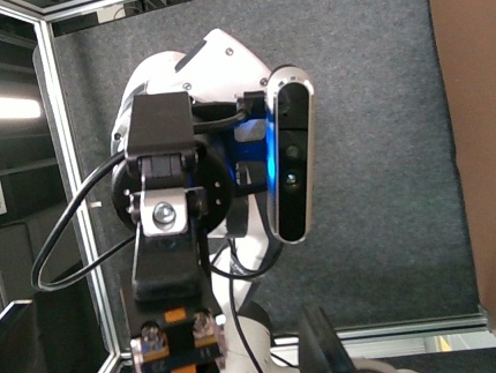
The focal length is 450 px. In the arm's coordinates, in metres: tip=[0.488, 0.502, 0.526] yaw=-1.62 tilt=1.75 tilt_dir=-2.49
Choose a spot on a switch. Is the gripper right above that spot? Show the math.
Switch: pixel (180, 364)
Going straight down, the gripper lands at: (171, 315)
Gap right in the image ≈ 0.010 m
Gap up in the image ≈ 0.015 m, ignoring height (the point only appears below the landing spot because of the viewpoint)
Image right, in the arm's axes = (cos(yaw), sin(yaw)) = (cos(-1.62), sin(-1.62)) = (-0.049, -0.999)
Image up, in the arm's axes = (-sin(yaw), cos(yaw)) = (0.999, -0.049)
Move = gap right · image right + gap up · image up = 0.010 · (-0.049, -0.999) + 0.015 · (0.999, -0.049) = (0.014, -0.011) m
Target = tip + move = (0.488, 0.502) + (0.014, -0.011) = (0.502, 0.491) m
Distance to move = √(0.014² + (-0.011)²) = 0.018 m
Lined up (within 0.02 m)? 0.018 < 0.02, so yes
